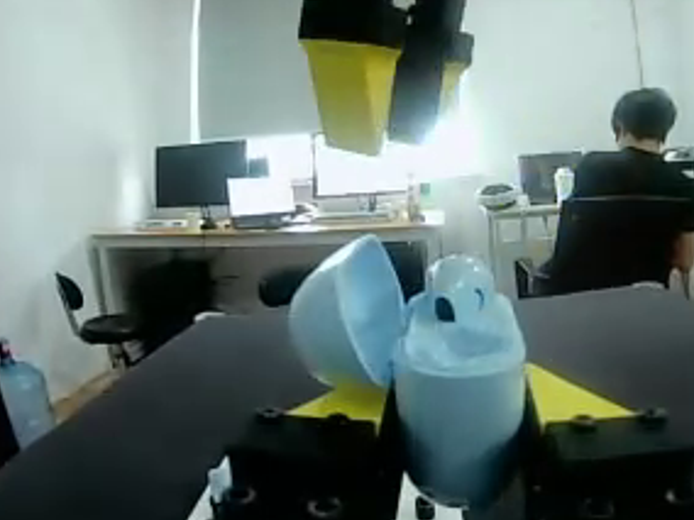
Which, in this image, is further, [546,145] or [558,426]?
[546,145]

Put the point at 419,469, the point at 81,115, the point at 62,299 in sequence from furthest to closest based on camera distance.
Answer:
the point at 81,115 → the point at 62,299 → the point at 419,469

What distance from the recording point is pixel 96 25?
221.4 cm

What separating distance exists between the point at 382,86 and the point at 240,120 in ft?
8.906

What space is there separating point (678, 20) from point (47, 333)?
3583 millimetres

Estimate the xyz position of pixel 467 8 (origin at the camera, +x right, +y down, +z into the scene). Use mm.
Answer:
(609, -1330, 2434)

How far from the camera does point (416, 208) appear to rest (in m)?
2.226

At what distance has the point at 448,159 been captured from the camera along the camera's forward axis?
2.457 m

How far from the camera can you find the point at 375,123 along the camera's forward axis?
0.504 feet

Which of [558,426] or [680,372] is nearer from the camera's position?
[558,426]

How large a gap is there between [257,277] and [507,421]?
2477 mm

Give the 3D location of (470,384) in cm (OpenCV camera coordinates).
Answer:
(2.1, 2.2, 8.6)

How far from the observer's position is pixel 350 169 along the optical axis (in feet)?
7.916

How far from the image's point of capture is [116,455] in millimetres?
356

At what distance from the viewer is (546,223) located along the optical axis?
2092 mm

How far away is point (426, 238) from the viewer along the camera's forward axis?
204.5 cm

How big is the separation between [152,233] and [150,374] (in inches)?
73.06

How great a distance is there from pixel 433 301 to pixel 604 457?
0.144 feet

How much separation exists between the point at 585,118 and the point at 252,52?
6.067 ft

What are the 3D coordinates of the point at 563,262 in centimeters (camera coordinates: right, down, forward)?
(62.5, 1.8, 140.9)

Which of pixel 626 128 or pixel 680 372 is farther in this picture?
pixel 626 128

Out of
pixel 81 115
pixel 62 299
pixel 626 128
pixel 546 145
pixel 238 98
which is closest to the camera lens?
pixel 626 128

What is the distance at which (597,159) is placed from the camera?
1355 mm
